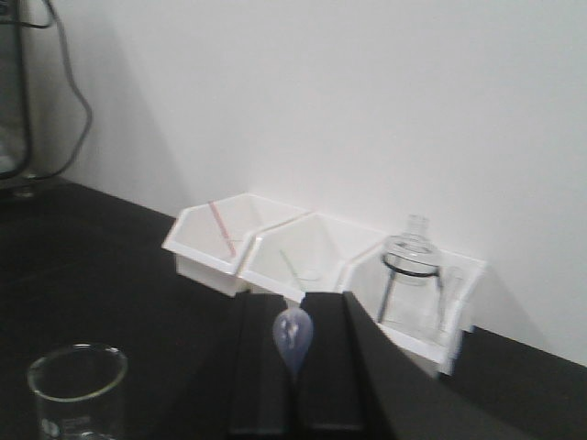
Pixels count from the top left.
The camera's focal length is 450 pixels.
Q1. How much further from the camera does the spot at [42, 73] appear to be than the spot at [366, 409]?
A1. 117.7 centimetres.

Q2. How much further from the camera does the spot at [156, 240] appear to be than the spot at [496, 390]?
A2. 35.7 centimetres.

Q3. How much further from the camera does the spot at [16, 31] appear to be than the spot at [216, 317]?
A3. 31.6 centimetres.

Q4. Give me the range from the camera to the spot at [219, 194].
A4. 101.0 centimetres.

Q5. How far is it from the spot at [366, 409] over to the spot at [496, 390]?
A5. 61.2 centimetres.

